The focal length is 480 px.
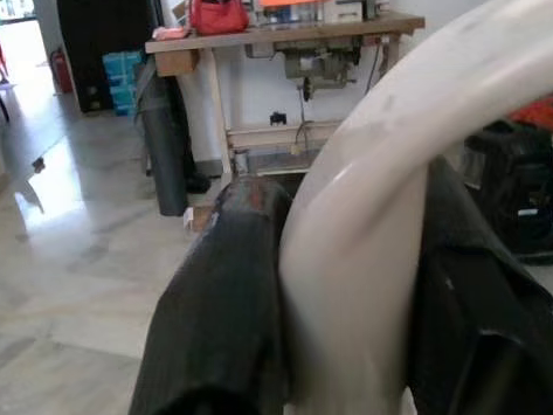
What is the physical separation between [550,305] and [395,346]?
22mm

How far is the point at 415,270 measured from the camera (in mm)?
66

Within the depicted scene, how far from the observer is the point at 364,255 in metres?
0.061

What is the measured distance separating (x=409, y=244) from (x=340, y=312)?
13 mm

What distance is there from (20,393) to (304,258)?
48.66 inches

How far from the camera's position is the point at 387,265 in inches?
2.47

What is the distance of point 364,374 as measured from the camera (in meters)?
0.071

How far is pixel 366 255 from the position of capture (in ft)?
0.201

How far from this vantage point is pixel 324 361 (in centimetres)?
7.0

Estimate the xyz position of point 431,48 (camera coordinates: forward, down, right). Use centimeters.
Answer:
(6.4, -2.1, 2.1)

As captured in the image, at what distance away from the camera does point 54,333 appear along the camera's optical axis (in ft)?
4.079

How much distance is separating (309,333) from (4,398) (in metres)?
1.241

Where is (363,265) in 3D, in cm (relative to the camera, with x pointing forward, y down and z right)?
(6.2, 0.7, 1.1)

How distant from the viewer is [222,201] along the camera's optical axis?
80 mm

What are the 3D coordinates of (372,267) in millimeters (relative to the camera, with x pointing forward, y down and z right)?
(62, 8, 12)

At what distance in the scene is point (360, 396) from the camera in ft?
0.242
